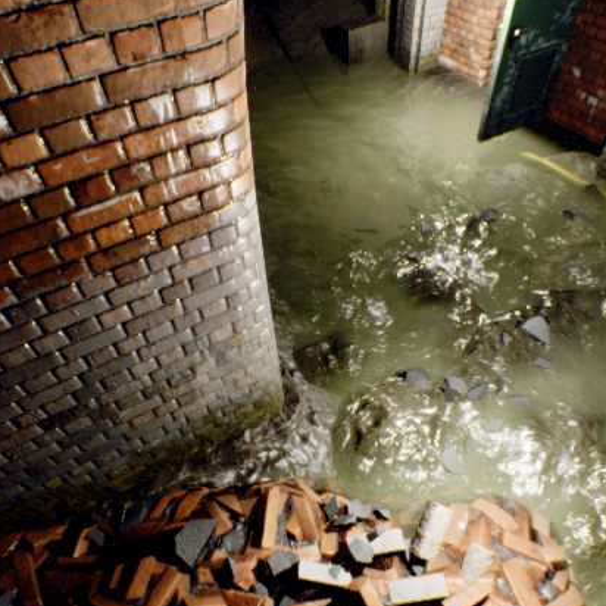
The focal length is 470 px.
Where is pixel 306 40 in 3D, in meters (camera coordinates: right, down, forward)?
(0.06, -4.13, 8.27)

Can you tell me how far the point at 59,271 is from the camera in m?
1.75

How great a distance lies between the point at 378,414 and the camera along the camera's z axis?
3.17 metres

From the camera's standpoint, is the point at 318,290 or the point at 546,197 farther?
the point at 546,197

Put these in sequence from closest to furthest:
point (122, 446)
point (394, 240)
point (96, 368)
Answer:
point (96, 368)
point (122, 446)
point (394, 240)

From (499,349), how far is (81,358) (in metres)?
2.94

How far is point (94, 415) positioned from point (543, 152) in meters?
5.71

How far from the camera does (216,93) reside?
166cm

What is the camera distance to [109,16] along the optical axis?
53.6 inches

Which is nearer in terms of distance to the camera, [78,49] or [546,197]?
[78,49]

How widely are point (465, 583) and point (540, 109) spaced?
565 centimetres

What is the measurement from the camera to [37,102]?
4.59ft

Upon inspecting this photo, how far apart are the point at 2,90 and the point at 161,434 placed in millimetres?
1857

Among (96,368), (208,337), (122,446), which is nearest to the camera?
(96,368)

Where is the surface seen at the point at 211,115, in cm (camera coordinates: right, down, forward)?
(-31, -61, 169)

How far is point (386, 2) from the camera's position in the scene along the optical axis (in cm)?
759

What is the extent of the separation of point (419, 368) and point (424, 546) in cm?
143

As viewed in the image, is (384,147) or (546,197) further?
(384,147)

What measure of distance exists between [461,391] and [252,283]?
6.34ft

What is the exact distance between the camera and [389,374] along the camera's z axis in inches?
145

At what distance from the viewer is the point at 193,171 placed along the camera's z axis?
178 cm

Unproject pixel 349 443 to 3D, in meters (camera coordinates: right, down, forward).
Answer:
(0.33, 1.00, 3.21)

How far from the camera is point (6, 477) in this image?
7.36 feet
